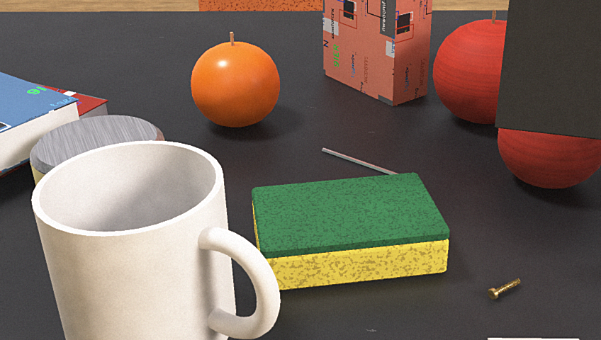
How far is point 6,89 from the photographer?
20.59 inches

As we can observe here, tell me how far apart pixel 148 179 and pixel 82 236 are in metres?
0.083

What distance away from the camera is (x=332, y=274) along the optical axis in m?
0.375

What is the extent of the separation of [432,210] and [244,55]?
20.3cm

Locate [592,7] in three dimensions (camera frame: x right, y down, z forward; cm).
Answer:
(12.9, -7.2, 31.6)

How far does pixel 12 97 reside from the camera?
510 mm

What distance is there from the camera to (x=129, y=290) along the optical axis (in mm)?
299

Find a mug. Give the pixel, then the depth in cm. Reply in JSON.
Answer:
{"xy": [149, 262], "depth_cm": 29.5}

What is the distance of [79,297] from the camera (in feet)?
1.004

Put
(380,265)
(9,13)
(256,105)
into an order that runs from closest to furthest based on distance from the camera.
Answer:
(380,265)
(256,105)
(9,13)

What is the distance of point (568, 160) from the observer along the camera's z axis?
42.6 cm

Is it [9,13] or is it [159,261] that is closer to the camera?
[159,261]

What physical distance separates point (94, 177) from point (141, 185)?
0.025m

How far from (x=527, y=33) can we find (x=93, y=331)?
237 mm

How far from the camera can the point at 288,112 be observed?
57.5 centimetres

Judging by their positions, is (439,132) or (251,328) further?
(439,132)

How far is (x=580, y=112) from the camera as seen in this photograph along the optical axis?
1.114 feet

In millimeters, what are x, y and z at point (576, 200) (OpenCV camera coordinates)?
(173, 19, 447)
